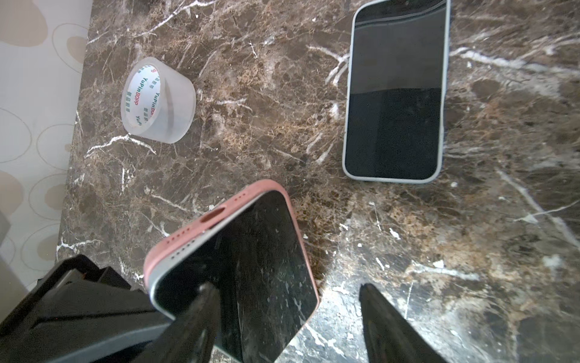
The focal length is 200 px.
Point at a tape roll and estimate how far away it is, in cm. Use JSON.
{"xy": [172, 101], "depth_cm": 25.8}
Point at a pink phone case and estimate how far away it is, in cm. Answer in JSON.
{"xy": [184, 235], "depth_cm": 8.7}
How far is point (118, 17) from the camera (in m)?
0.402
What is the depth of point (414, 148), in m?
0.161
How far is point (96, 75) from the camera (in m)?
0.424
